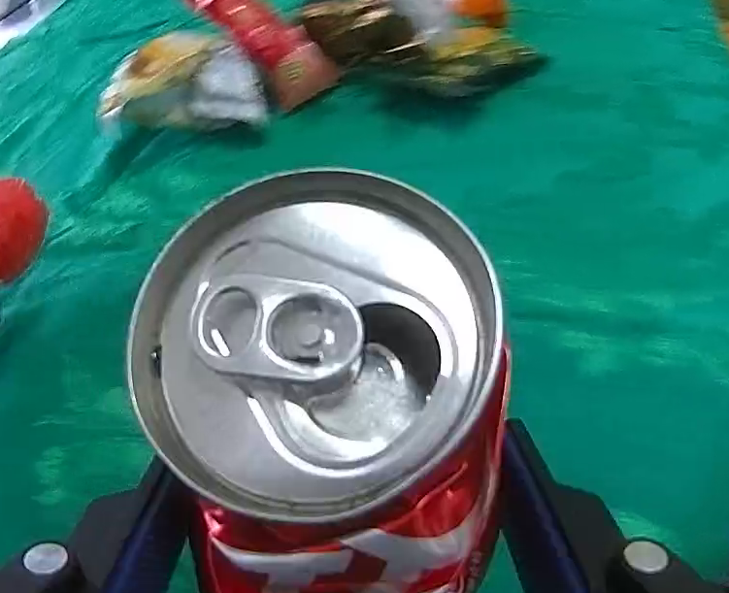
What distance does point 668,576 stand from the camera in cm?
6.6

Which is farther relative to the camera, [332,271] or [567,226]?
[567,226]

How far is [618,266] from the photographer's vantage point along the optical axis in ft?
0.644

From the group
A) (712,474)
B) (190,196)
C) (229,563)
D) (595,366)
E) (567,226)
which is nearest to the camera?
(229,563)

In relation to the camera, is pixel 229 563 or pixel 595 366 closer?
pixel 229 563

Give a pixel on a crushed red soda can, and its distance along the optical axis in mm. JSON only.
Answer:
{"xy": [340, 501], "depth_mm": 77}

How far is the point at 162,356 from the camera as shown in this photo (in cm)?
8.7

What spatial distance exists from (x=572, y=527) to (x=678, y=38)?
33.4cm

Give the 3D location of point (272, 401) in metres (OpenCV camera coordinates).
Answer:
(-0.013, 0.015, 0.084)

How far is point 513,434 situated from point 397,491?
1.41 inches

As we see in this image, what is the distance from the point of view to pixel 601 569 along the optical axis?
72 millimetres

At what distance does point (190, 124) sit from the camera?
29.2 centimetres

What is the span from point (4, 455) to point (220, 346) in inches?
6.13

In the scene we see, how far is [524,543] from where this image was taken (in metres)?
0.091

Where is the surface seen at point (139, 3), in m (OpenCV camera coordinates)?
(-0.211, -0.280, 0.491)

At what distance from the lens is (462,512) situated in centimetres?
8.6

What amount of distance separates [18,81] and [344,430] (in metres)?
0.505

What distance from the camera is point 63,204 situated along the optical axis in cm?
28.3
